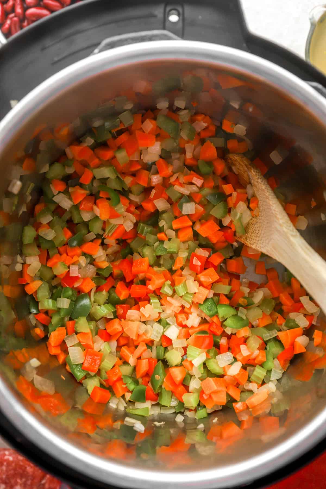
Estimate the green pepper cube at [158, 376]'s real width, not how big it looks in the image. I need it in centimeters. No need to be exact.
1cm.

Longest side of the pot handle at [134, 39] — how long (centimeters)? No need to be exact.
5cm.

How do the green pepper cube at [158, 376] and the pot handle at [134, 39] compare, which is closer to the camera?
The pot handle.

